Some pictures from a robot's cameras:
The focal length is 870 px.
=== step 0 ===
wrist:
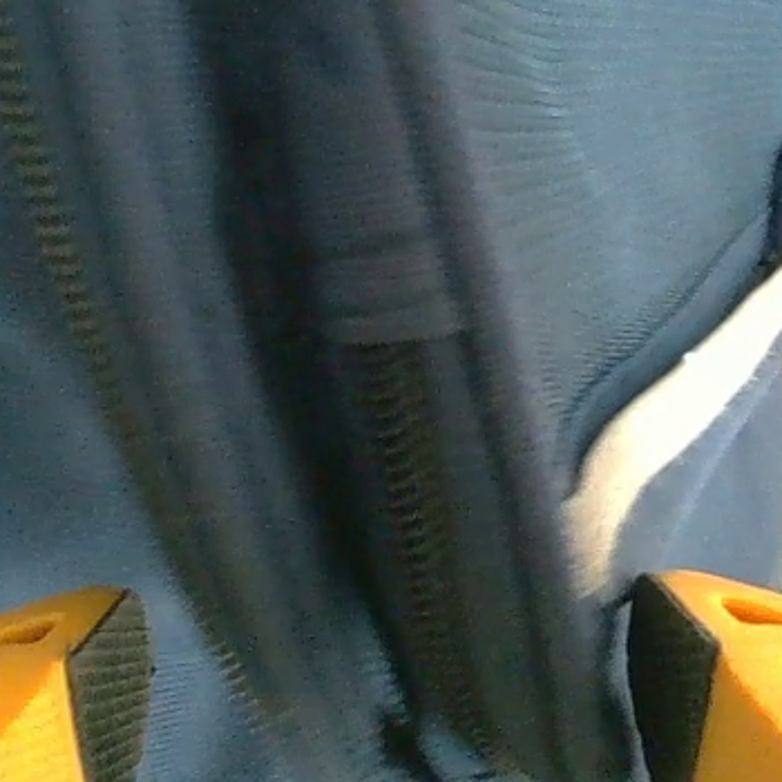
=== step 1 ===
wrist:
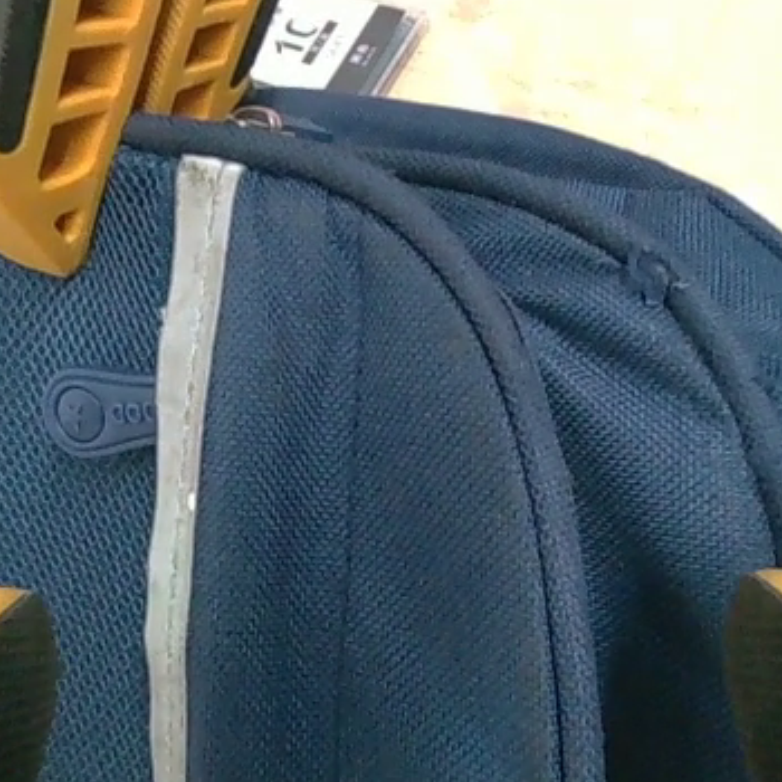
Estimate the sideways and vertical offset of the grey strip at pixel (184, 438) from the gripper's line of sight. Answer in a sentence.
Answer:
Move 2.8 cm to the left and 0.1 cm up to align with the grey strip at pixel (184, 438).
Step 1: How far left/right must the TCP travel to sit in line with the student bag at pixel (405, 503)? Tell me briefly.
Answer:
Close to 0.3 cm to the right.
